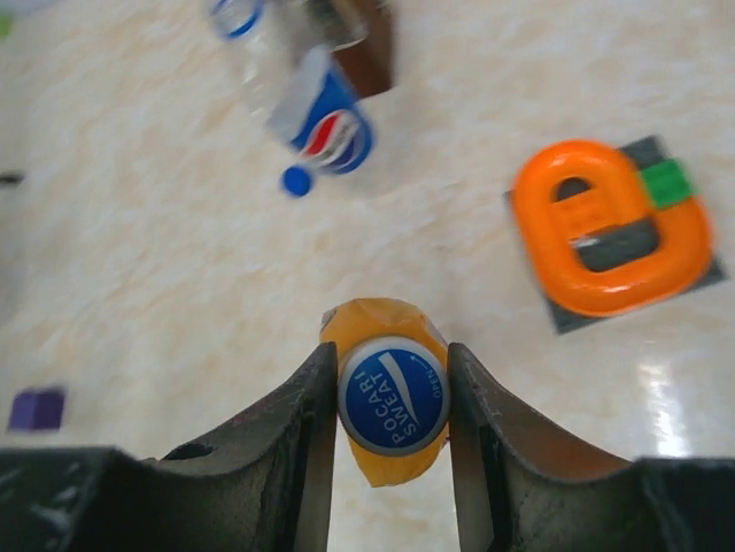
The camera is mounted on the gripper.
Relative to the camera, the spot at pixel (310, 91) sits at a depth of 13 inches.
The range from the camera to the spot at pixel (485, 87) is 18 inches.
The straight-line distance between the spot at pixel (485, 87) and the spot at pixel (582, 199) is 6 inches.
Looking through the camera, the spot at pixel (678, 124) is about 15 inches away.
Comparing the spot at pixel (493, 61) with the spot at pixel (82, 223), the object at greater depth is the spot at pixel (82, 223).
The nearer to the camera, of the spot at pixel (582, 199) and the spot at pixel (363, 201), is the spot at pixel (582, 199).
